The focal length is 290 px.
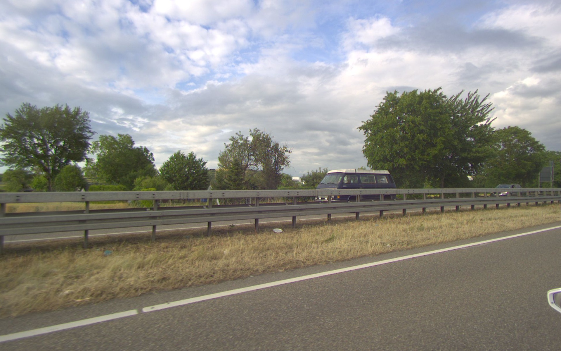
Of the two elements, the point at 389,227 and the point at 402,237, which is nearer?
the point at 402,237

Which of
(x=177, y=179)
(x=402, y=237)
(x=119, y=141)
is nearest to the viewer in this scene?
(x=402, y=237)

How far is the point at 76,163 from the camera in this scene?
126 feet

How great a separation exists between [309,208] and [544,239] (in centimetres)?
606

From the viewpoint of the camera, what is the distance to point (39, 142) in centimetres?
4468

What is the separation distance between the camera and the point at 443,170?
3268 centimetres

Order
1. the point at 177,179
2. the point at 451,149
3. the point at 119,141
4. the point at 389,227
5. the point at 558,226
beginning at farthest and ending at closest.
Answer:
the point at 119,141, the point at 177,179, the point at 451,149, the point at 558,226, the point at 389,227

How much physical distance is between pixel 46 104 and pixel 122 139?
52.6 feet

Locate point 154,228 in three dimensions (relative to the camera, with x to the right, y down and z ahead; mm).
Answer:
(-3627, 1379, 8147)

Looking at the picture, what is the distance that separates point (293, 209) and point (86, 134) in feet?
171

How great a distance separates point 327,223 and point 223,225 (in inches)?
125

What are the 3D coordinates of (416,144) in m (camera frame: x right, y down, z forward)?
(13.43, -3.22, 28.79)

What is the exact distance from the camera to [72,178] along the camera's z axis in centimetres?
3773

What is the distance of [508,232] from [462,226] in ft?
3.71

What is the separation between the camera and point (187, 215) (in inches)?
268

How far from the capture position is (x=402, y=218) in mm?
9906

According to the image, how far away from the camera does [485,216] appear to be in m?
10.7

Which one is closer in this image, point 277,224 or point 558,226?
point 277,224

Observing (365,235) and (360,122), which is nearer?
(365,235)

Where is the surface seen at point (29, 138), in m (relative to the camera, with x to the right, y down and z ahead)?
(-37.73, -5.53, 42.79)

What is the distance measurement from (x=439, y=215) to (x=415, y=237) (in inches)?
184

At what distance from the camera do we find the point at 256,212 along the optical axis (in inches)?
302

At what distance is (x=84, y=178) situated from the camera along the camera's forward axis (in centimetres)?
3965
